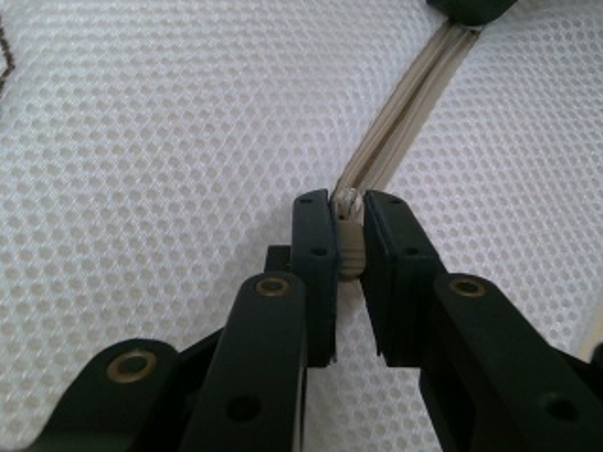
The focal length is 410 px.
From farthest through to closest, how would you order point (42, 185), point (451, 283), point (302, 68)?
point (302, 68) → point (42, 185) → point (451, 283)

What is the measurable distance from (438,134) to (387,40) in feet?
0.123

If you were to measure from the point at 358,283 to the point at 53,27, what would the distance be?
0.374 feet

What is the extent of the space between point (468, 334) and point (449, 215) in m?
0.073

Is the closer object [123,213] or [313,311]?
[313,311]

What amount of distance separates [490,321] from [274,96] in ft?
0.302

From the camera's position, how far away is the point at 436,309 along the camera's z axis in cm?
6.8

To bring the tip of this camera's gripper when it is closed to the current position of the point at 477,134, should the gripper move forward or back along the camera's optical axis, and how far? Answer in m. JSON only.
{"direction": "forward", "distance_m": 0.023}

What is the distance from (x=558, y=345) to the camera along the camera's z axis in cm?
12.1

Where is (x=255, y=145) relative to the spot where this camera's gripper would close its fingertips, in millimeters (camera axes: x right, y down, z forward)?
(-28, -26, 10)

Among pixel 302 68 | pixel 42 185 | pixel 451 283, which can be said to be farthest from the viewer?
pixel 302 68

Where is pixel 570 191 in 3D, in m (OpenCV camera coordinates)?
(0.091, -0.012, 0.134)

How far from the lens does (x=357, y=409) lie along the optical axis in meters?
0.108

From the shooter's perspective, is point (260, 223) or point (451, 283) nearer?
point (451, 283)

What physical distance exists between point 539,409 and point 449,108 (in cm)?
11.0

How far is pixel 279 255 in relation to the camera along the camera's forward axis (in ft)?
0.309

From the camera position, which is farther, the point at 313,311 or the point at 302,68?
the point at 302,68

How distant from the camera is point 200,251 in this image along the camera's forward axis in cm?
11.2

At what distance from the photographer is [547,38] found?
0.148m

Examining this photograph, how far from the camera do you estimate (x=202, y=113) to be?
12.0 centimetres

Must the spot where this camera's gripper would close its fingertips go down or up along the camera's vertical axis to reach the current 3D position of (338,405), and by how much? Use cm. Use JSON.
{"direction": "down", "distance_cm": 4.6}

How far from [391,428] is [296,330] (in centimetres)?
6.6

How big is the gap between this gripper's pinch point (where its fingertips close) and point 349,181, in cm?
2.0

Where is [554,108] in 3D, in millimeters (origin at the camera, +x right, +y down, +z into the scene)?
(91, -42, 142)

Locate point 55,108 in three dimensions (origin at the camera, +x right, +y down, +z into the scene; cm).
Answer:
(-6.8, -3.2, 11.5)

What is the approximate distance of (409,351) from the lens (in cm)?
7.8

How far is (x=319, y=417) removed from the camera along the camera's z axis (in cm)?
10.6
